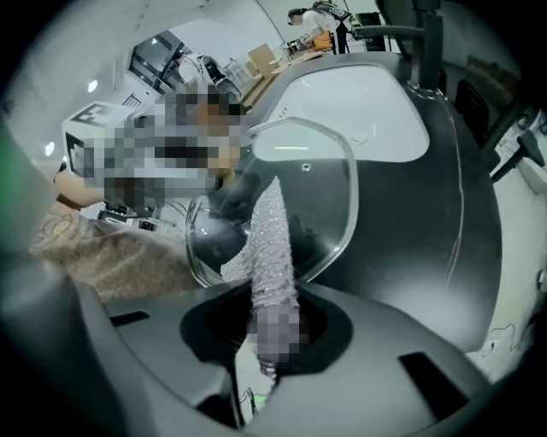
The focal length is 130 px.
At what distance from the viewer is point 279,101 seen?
29.0cm

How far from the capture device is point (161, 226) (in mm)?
1735
